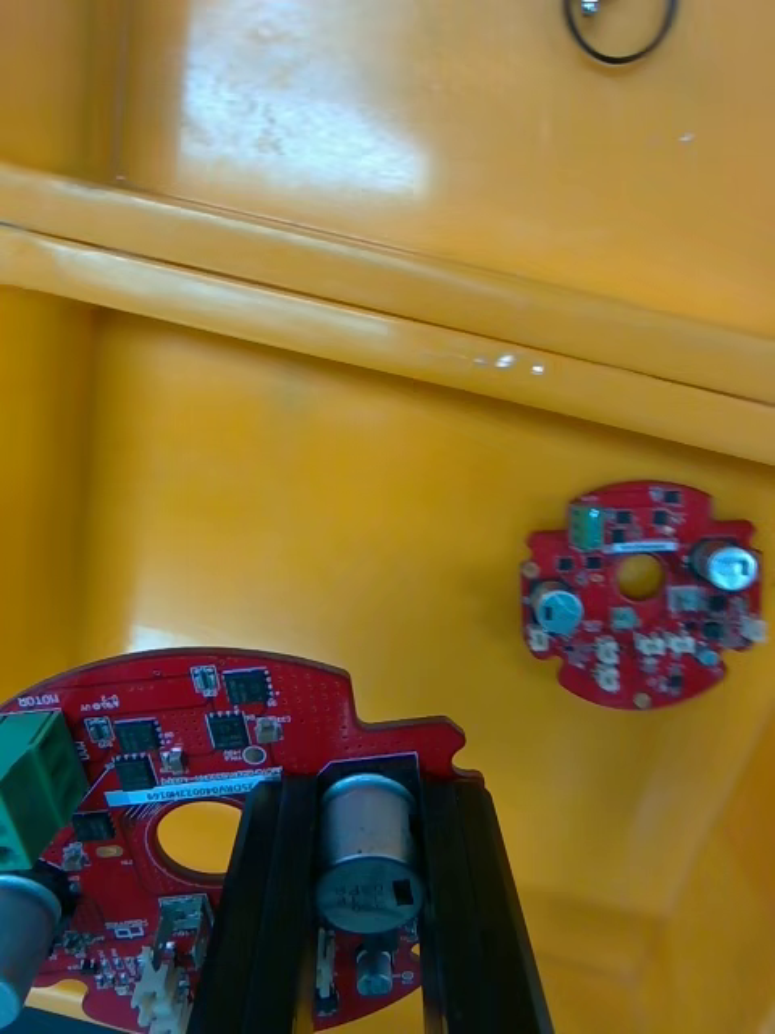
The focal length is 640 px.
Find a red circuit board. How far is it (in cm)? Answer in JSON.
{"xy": [678, 640], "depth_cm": 24.4}
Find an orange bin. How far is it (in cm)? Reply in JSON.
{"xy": [335, 332], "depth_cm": 17.3}
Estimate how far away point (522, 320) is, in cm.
16.7
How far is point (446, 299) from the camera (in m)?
0.167
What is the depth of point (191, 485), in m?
0.257
